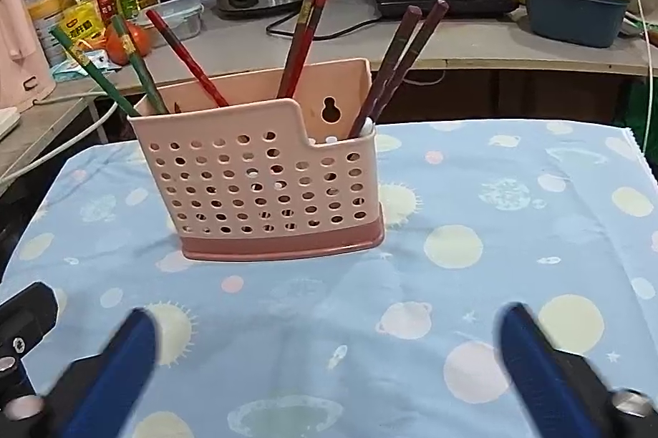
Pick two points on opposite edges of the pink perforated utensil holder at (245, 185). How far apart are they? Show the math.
True size ≈ 15.9 cm
Opposite edges: (246, 73), (271, 259)
Size in pixels = √((271 − 246)² + (259 − 73)²) = 188 px
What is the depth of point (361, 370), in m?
0.282
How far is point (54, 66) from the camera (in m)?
0.793
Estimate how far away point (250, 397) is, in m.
0.274
